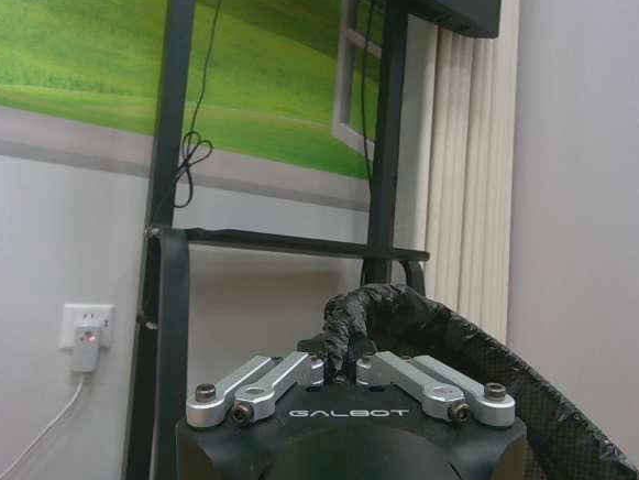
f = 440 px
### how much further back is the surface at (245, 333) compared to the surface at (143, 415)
My estimate is 24.2 cm.

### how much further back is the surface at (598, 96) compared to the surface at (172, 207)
My estimate is 37.3 cm.

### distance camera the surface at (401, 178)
Somewhere near 114.3 cm.

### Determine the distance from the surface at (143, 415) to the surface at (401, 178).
Estimated: 80.6 cm.

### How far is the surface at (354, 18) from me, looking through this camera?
Depth: 113.9 cm.

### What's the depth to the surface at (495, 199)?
121.8 cm.

